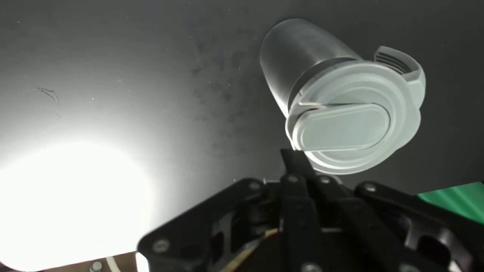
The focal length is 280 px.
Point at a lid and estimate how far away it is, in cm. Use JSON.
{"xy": [353, 118], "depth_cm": 18.5}
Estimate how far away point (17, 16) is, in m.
0.37
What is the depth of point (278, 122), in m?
0.46
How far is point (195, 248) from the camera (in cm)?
8.7
